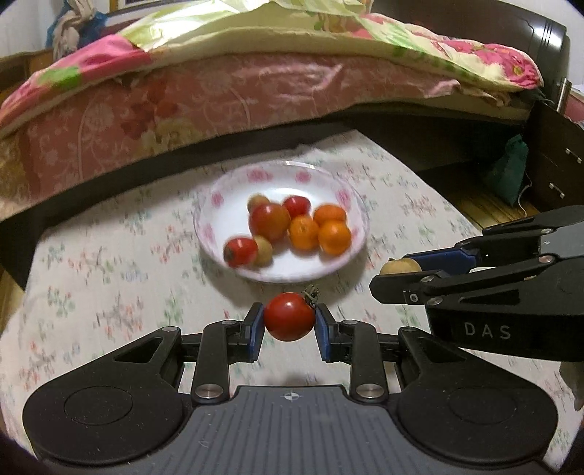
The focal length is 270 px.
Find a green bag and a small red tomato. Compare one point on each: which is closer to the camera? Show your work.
Green bag: pixel (509, 171), depth ≈ 81.7 cm
Small red tomato: pixel (289, 316), depth ≈ 13.5 cm
Depths: 13.5 < 81.7
Answer: small red tomato
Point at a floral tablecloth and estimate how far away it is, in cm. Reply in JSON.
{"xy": [109, 277], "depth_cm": 24.1}
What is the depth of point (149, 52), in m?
0.230
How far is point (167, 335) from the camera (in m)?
0.088
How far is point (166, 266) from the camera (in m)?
0.258
